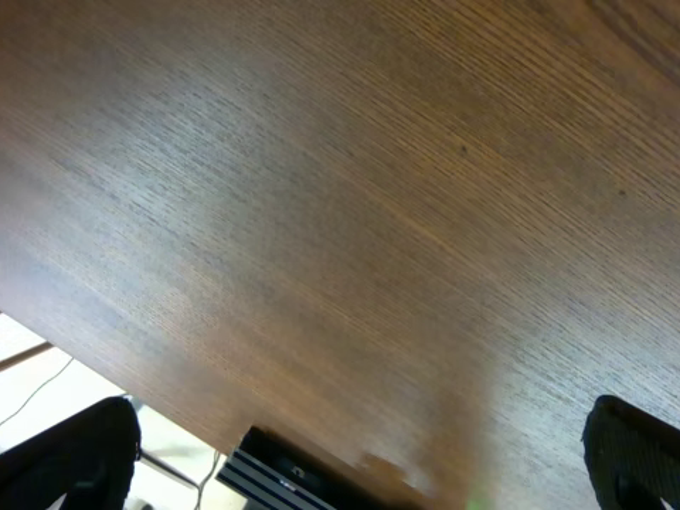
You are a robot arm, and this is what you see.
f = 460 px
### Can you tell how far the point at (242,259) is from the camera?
Approximately 267 millimeters.

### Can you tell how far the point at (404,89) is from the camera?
Approximately 190 millimeters.

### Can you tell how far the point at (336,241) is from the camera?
Approximately 239 millimeters.

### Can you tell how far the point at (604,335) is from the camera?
Approximately 213 millimeters.

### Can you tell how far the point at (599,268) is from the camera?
Approximately 198 millimeters.

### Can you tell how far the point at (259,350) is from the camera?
Approximately 302 millimeters.

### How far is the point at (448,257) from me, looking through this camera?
The point at (448,257) sits about 221 millimeters away.

